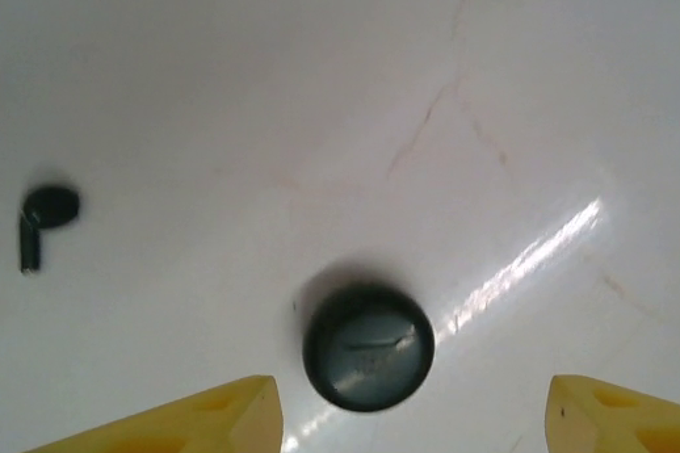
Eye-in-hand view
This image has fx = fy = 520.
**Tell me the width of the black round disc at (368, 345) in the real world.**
A gripper closing on the black round disc at (368, 345) needs an opening of about 47mm.

